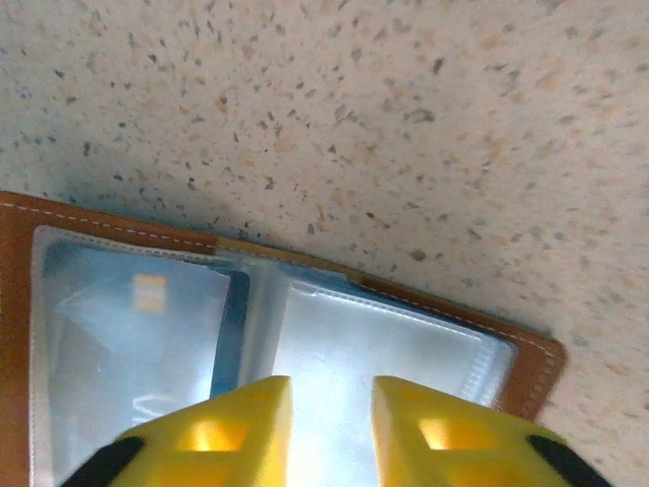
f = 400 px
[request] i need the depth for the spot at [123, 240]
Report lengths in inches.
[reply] ~4.1 inches.
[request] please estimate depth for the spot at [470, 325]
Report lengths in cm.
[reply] ~10.9 centimetres.
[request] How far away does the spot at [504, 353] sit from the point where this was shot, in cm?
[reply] ~10.9 centimetres.
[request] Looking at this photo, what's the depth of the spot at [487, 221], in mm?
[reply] ~104 millimetres.
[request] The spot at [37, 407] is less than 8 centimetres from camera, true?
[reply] No.
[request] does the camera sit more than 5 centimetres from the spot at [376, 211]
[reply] Yes.
